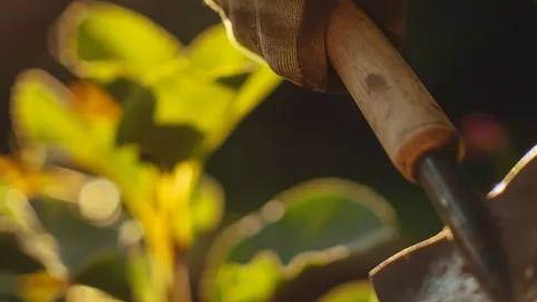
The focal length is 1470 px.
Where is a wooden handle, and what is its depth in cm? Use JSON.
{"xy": [387, 88], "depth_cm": 73.6}
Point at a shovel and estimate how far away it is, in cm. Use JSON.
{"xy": [479, 229], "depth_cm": 73.0}
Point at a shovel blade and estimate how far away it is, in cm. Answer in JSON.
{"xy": [529, 251], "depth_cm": 74.9}
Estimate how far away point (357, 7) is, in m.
0.797
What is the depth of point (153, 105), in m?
0.896
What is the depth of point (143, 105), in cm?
89.5
